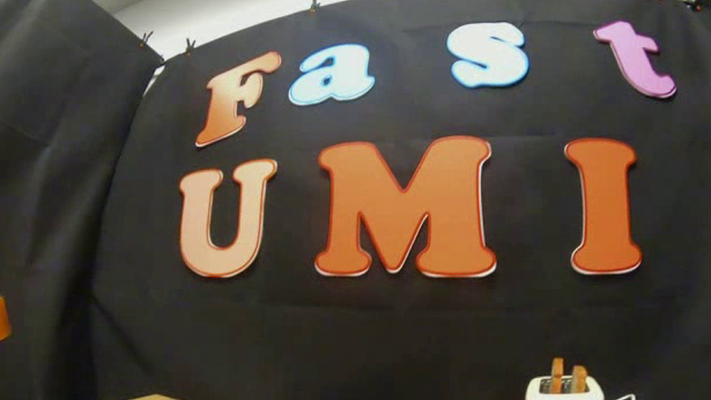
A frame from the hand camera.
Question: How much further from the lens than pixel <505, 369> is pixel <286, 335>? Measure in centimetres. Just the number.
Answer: 15.3

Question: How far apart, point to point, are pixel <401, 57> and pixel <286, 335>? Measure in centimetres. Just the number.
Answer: 84.2

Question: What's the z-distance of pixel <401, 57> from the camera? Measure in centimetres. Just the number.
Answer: 92.4

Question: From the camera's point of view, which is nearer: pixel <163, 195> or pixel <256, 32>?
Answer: pixel <163, 195>

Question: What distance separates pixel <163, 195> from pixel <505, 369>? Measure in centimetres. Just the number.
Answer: 100.7

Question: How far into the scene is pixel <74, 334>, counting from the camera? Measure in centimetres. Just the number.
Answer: 74.9

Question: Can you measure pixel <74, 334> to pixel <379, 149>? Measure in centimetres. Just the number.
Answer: 100.4

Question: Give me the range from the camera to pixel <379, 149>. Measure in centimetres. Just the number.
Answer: 81.1

